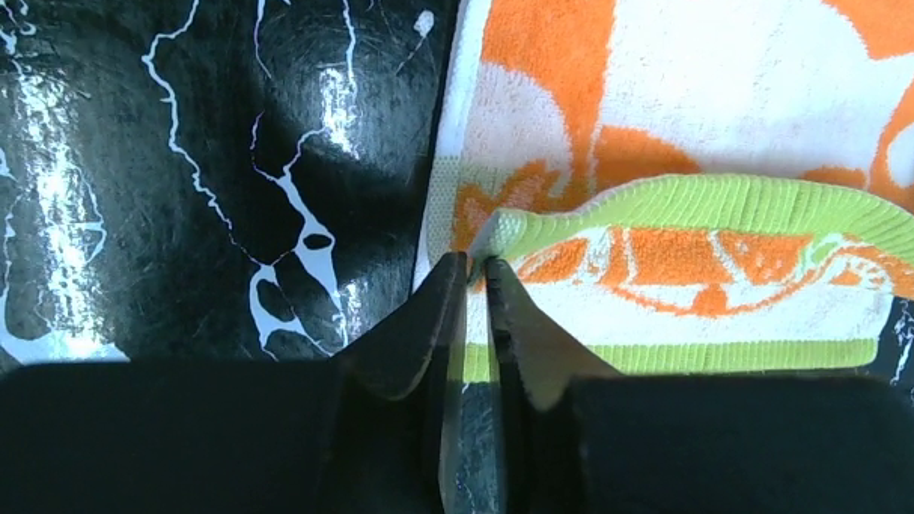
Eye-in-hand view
How far forward of the tool tip is the towel at [734, 2], along the tool axis?
1) 0.091m 2) 0.147m
-> 1
Looking at the gripper, is the towel at [734, 2] off to its left or its right?
1) left 2) right
-> 2
